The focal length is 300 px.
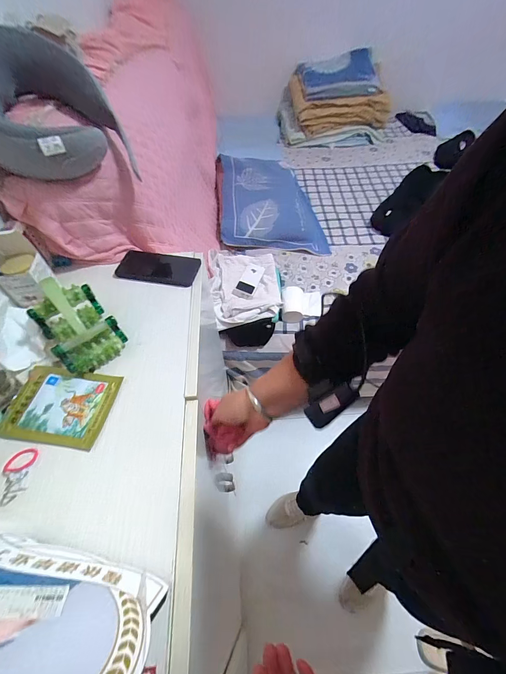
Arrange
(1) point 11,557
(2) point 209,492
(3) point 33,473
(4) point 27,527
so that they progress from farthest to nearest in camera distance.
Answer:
(2) point 209,492 → (3) point 33,473 → (4) point 27,527 → (1) point 11,557

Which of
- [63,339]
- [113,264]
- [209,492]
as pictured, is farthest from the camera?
[209,492]

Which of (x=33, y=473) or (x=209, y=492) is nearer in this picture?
(x=33, y=473)

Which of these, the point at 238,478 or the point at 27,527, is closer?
the point at 27,527

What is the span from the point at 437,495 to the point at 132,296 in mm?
571

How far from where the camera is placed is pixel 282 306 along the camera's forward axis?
1.010 m

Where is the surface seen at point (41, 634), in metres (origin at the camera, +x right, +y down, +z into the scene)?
(-0.159, 0.225, 0.220)

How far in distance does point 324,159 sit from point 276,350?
1.405 metres

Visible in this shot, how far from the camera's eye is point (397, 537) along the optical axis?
34.6cm

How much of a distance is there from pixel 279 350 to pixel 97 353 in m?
0.630

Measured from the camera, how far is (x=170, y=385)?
0.460 m

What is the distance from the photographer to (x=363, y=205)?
5.129ft

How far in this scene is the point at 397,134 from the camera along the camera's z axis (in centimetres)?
206.3

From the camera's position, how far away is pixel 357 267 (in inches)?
49.20

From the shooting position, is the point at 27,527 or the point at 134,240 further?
the point at 134,240

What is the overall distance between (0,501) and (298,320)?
0.867 metres

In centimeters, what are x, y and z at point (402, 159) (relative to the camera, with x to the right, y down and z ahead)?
(91.5, -107.5, 188.7)

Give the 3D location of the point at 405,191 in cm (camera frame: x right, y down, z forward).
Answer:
(72.0, -68.0, 145.2)

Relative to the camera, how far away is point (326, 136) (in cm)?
192.5

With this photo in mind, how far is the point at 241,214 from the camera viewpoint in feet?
4.253

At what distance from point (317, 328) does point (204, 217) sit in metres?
0.920

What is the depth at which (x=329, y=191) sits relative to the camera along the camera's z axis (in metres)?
1.635

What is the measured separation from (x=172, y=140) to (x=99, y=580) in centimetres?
91.1
